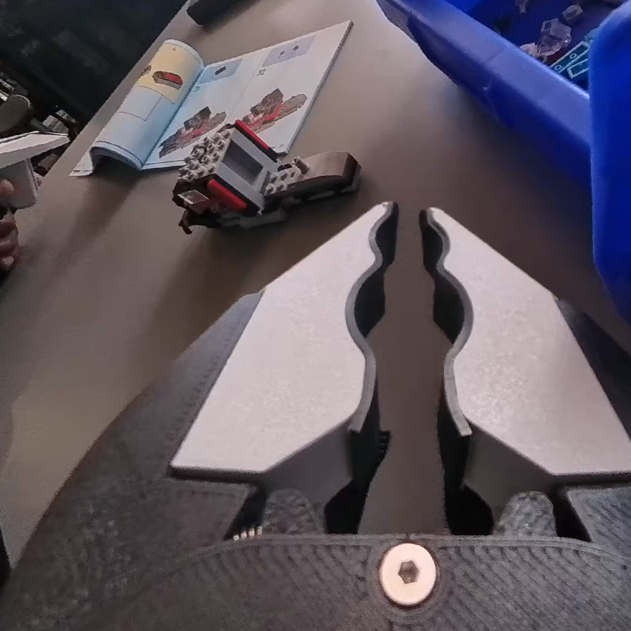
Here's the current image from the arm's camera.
| the surface at (132, 209) distance from viewpoint | 0.42 m |
| distance from camera to the partly built model at pixel (263, 184) | 0.27 m |
| camera-nearest of the surface at (254, 215) and the grey table at pixel (106, 329) | The surface at (254, 215) |
| the surface at (325, 407)-to-surface at (569, 112) depth gap | 0.04 m |
| estimated 3D distance, the partly built model at pixel (263, 184) to the grey table at pixel (106, 329) | 0.16 m |
| the surface at (520, 338) range from camera | 0.08 m |
| the surface at (520, 338) → the surface at (609, 127) length | 0.04 m |
| lens-to-surface at (609, 127) distance | 0.07 m |
